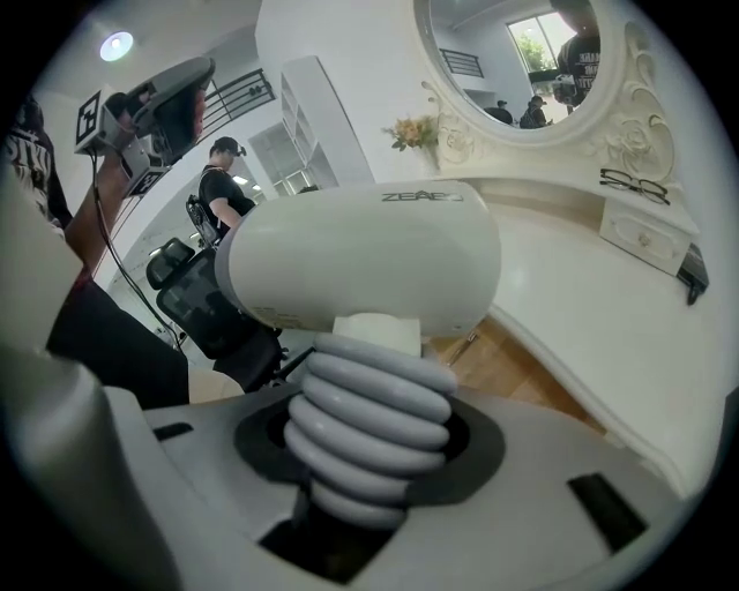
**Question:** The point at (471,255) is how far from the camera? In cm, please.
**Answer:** Roughly 7.0 centimeters

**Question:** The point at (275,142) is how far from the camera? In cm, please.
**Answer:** Roughly 267.9 centimeters

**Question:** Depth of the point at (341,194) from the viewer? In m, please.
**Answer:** Roughly 0.085 meters

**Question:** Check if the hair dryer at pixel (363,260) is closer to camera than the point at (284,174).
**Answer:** Yes

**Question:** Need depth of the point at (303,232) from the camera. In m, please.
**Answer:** Roughly 0.081 meters

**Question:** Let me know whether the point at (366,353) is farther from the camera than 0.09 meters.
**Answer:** No

